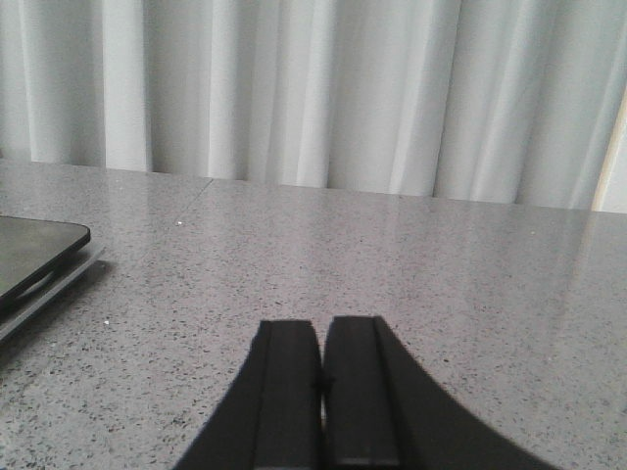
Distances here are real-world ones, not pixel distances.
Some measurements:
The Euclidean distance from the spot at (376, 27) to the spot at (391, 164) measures 7 in.
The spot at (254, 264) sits 17 in from the camera.
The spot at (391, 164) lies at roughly 28 in from the camera.
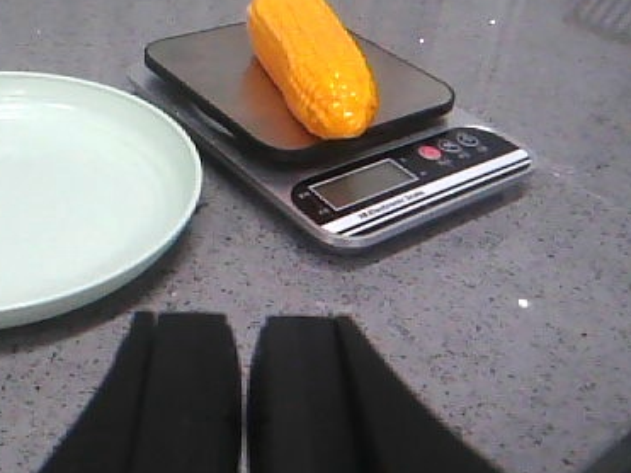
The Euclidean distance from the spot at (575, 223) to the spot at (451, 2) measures 12 in.
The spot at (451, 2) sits 26 in from the camera.
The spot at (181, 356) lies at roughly 4 in from the camera.
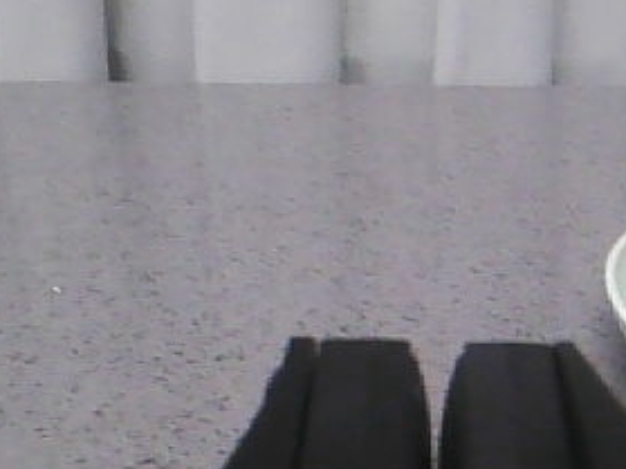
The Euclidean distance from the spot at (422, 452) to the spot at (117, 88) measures 26 in.
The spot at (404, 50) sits 28 in from the camera.
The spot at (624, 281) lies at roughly 14 in from the camera.
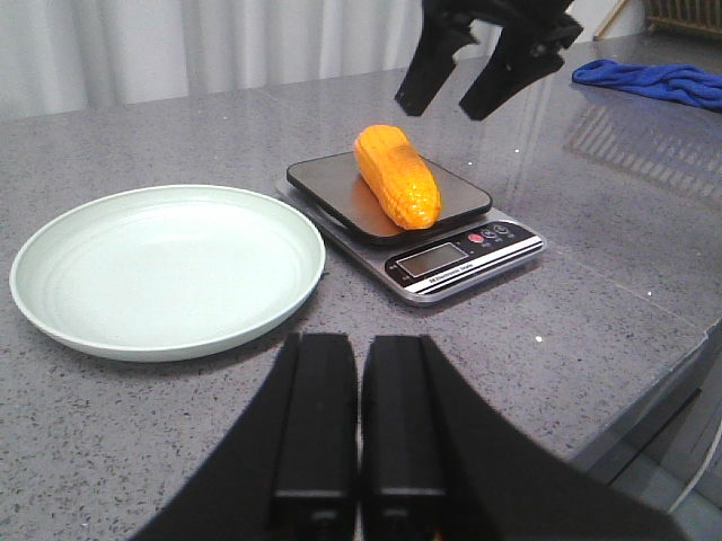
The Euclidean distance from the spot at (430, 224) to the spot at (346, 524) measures 14 in.
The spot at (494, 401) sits 13 in from the camera.
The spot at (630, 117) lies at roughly 32 in from the camera.
